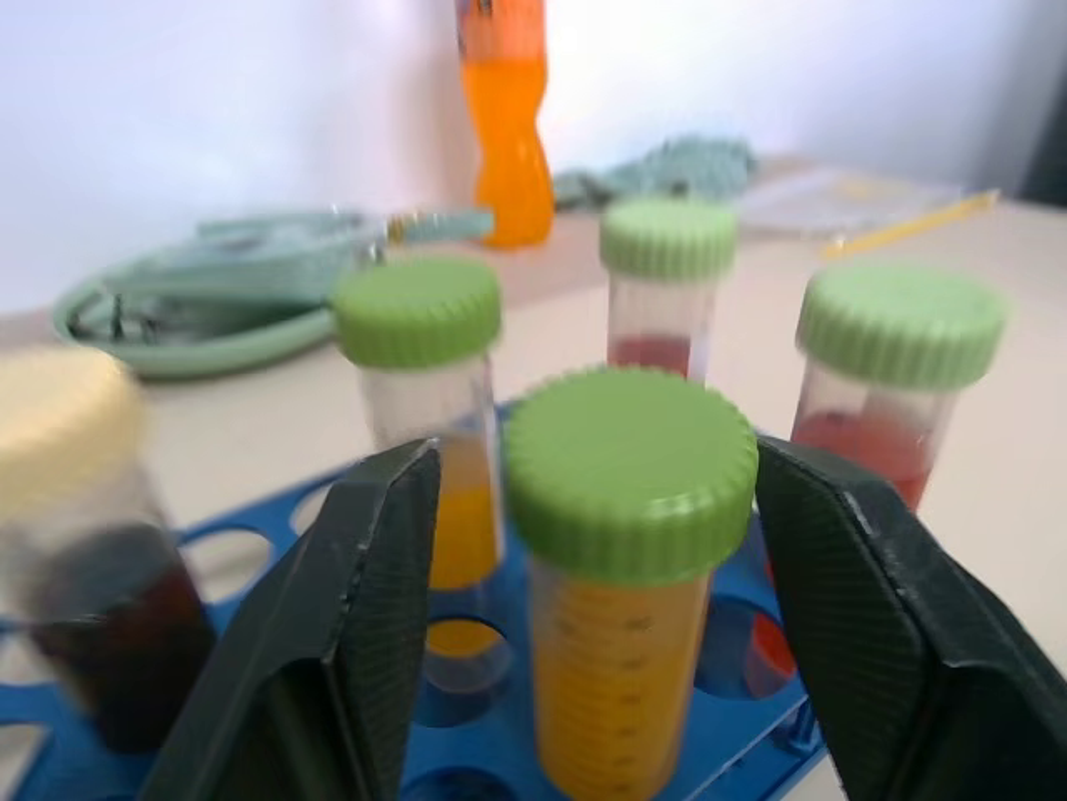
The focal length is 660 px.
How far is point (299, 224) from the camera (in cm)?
42.1
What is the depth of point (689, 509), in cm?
7.3
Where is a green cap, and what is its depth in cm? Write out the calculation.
Position in the image: (631, 463)
Edges: (507, 477), (754, 477)
Apparent size = 754 - 507 = 247 px
Physical size ≈ 2.9 cm
Depth = focal length × physical size / apparent size = 660 × 2.9 / 247 = 7.7 cm
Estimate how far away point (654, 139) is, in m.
0.639
